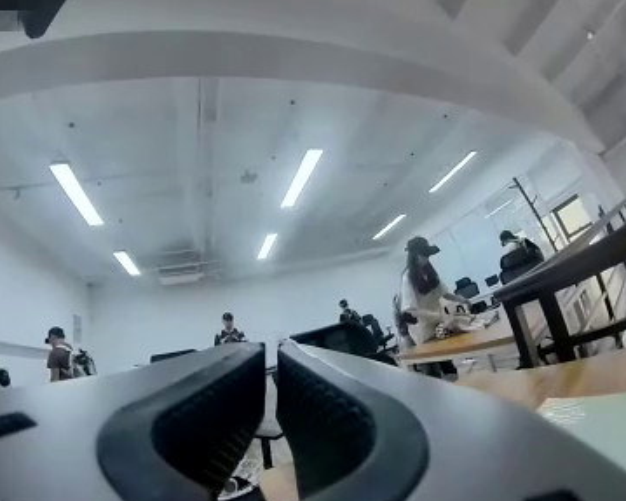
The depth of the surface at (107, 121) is 2.10 m.
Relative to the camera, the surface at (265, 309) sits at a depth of 6.25 m.
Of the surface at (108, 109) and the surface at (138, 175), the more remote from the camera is the surface at (138, 175).
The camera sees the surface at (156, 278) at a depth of 5.63 m.
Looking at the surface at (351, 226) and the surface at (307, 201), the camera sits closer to the surface at (307, 201).
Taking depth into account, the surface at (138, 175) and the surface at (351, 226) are 5.39 m apart.
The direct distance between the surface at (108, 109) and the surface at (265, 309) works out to 5.23 m.
